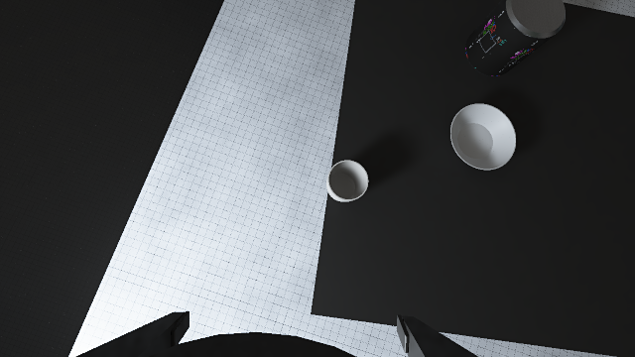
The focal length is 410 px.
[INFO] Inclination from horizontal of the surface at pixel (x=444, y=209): 0 deg
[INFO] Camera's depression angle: 77 deg
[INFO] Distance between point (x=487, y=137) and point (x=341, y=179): 0.207 m
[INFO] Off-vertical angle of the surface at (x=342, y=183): 90 deg
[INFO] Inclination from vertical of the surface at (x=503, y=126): 39 deg
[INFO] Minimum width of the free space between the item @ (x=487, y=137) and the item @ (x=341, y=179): 0.124 m
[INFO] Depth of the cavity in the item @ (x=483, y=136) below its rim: 0.021 m
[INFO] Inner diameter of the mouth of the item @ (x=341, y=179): 0.045 m
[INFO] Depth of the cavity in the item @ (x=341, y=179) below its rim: 0.046 m
